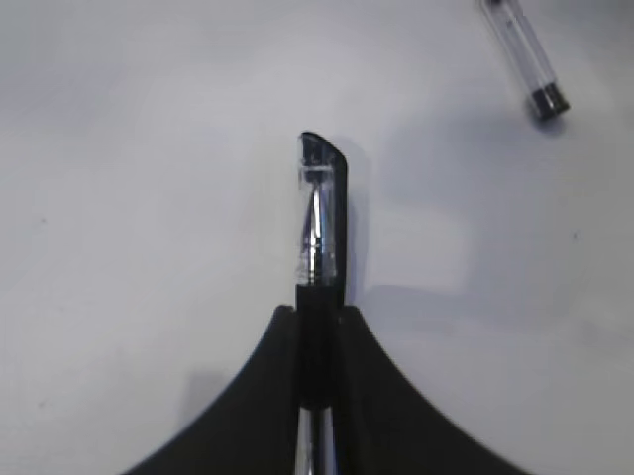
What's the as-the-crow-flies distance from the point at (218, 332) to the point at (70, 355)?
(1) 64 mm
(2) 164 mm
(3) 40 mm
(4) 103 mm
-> (3)
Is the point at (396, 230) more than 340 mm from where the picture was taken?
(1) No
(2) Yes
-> (1)
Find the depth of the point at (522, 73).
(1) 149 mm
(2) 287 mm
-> (1)
